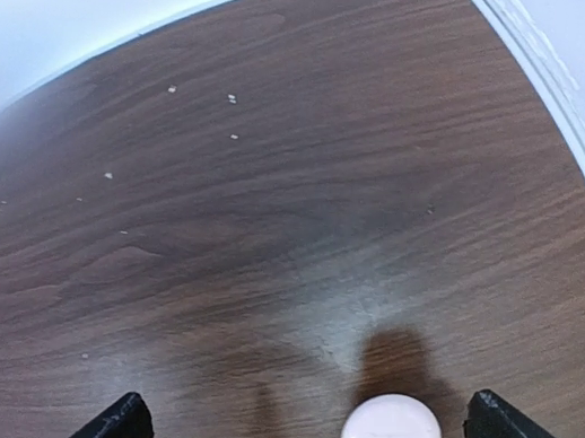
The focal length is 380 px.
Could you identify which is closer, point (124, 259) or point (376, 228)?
point (376, 228)

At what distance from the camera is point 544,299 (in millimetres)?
182

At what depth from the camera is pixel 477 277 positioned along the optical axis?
19.6 cm

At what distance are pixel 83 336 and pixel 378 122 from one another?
251 mm

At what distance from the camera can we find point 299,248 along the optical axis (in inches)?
8.82

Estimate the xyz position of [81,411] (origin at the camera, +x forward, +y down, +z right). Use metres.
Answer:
(0.211, 0.131, -0.144)

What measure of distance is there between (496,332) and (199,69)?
291 millimetres

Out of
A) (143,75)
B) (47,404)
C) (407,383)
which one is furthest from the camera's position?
(143,75)

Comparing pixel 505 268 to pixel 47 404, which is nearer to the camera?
pixel 505 268

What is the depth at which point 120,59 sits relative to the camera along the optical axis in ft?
1.09

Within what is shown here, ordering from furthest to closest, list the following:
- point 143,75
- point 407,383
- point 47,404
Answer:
1. point 143,75
2. point 47,404
3. point 407,383

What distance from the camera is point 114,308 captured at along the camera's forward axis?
23.4 centimetres

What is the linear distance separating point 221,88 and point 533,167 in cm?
23.3

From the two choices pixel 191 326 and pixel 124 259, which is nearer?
pixel 191 326

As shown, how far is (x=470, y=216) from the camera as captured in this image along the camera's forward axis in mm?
209

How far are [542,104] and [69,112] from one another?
409 mm

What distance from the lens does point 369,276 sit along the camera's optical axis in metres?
0.21

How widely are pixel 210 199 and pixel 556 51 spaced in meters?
0.30

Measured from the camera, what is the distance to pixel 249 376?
20.2cm

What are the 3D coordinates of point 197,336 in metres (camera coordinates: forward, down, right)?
(0.216, 0.070, -0.057)

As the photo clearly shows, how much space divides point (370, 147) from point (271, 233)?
84 mm

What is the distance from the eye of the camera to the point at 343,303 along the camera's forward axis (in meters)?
0.21

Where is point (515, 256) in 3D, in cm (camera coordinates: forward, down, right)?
(19.5, 2.2, 12.9)
